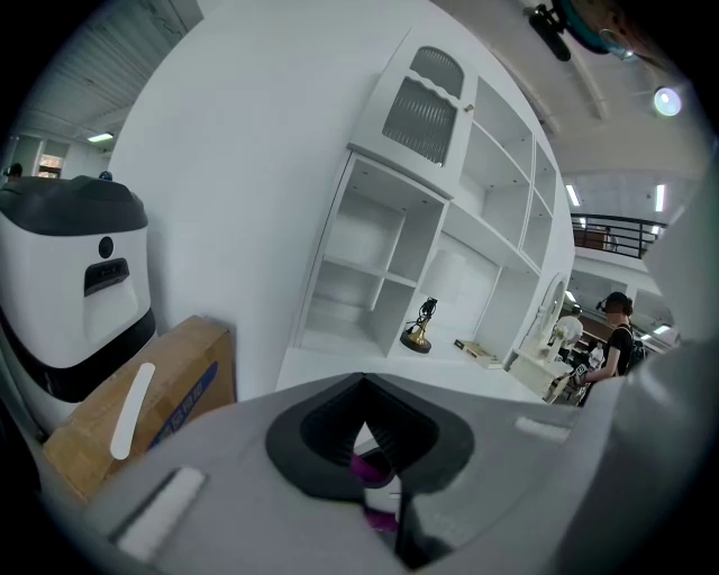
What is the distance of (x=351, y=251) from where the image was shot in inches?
24.40

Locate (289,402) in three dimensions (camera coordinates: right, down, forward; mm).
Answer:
(-33, 51, 65)

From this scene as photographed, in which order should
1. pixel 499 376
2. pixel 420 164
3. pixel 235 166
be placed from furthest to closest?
pixel 499 376
pixel 235 166
pixel 420 164

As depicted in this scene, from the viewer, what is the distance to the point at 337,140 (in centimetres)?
49.3

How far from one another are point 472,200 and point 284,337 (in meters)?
1.057

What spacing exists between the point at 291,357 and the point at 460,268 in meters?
0.589

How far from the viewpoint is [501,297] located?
79.6cm

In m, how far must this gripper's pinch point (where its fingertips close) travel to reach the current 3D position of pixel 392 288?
0.477

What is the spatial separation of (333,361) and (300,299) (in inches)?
7.18

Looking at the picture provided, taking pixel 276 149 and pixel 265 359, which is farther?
pixel 265 359

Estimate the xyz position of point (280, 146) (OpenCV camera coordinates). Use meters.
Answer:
(-0.289, -0.508, 0.457)

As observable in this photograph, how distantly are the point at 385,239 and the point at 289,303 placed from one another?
44.9 centimetres

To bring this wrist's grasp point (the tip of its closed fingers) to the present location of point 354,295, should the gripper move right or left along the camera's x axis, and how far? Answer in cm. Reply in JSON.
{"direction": "left", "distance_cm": 3.9}

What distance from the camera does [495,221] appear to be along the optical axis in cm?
62.0

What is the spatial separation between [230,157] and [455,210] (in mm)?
788

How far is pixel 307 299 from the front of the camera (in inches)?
15.26

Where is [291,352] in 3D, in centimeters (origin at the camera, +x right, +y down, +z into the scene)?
(-17.8, 15.7, 39.5)

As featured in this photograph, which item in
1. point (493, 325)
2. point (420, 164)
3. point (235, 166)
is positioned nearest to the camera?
point (420, 164)

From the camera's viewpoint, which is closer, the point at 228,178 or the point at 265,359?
the point at 228,178

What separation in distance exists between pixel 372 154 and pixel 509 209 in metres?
0.658

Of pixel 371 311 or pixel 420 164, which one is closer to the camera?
pixel 420 164

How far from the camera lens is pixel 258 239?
0.534 meters

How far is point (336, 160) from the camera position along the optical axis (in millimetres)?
514

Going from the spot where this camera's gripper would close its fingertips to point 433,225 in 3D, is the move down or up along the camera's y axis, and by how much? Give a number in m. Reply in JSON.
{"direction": "up", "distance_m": 0.234}

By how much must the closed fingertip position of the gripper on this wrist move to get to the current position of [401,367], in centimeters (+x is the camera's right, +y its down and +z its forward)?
(11.4, 18.9, 38.2)

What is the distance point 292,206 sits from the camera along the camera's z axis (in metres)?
0.530

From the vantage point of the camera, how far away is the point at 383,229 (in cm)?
62.4
